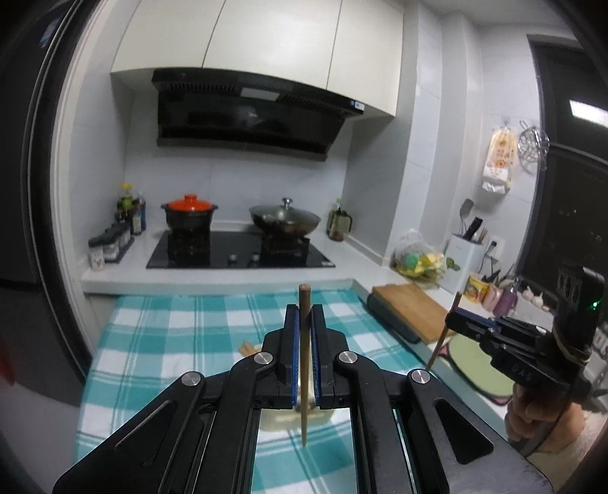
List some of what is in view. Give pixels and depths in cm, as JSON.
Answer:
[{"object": "checked cloth", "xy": [171, 342], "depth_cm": 49.4}]

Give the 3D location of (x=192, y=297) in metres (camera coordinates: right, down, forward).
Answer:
(-0.351, 0.146, 0.684)

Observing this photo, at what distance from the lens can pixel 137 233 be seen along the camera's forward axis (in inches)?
36.45

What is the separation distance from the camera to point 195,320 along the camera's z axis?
0.595 m

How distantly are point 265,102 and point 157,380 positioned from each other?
3.443ft

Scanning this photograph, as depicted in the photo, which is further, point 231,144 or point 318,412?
point 231,144

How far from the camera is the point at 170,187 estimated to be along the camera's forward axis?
1.033m

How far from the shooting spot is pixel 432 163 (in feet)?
3.115

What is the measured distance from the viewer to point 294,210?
3.400ft

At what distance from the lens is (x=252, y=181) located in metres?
1.183

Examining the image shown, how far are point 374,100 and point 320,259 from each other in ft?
2.522

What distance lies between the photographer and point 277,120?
0.948m

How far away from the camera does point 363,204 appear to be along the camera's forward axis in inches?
47.12

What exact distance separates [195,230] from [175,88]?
1.966 feet

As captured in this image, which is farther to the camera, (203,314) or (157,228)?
(157,228)

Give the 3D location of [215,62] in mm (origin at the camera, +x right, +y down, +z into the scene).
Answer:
(-307, -671, 588)

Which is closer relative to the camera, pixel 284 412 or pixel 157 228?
pixel 284 412

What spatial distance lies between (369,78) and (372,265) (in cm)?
87.3
